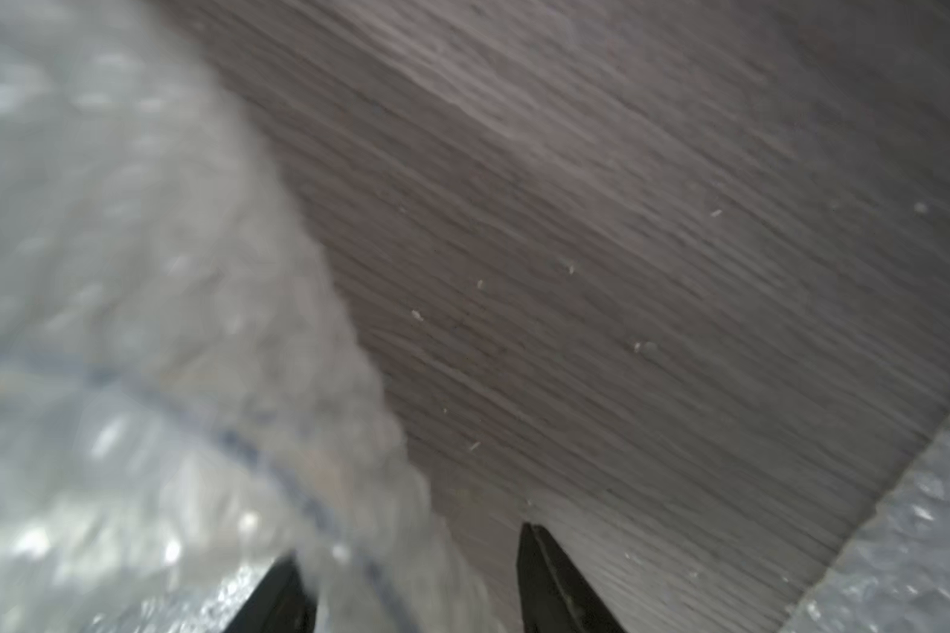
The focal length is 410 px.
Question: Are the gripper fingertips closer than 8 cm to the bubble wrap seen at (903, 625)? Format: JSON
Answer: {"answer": false}

